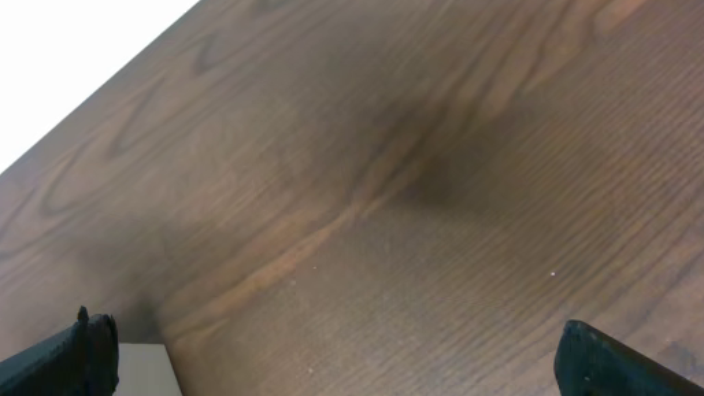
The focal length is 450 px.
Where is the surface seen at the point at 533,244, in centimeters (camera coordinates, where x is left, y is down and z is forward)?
(-12.2, 3.1, 30.3)

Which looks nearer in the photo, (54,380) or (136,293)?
(54,380)

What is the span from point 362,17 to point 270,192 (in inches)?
7.38

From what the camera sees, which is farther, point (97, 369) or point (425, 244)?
point (425, 244)

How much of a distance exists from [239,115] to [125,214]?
153 mm

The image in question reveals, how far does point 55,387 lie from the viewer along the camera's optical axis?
7.3 centimetres

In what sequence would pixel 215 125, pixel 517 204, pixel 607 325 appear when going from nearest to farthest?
pixel 607 325
pixel 517 204
pixel 215 125

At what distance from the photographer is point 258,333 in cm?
34.9

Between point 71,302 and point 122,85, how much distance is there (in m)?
0.248

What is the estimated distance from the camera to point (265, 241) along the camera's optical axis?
37.4cm

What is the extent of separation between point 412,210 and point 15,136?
1.596 ft

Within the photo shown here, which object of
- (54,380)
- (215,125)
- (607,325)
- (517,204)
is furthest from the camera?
(215,125)

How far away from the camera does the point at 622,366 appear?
7.7cm

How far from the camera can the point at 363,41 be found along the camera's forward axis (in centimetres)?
40.8

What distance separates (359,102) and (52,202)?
0.367 metres

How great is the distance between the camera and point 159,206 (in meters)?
0.427

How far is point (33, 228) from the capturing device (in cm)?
48.1

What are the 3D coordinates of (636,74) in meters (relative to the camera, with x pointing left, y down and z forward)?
(-0.200, -0.087, 0.316)

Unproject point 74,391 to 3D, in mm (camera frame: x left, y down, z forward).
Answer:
(50, 35, 79)

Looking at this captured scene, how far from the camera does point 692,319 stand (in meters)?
0.261

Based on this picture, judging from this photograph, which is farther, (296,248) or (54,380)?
(296,248)

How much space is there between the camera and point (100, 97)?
1.686 ft

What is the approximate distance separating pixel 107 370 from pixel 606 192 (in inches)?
11.97
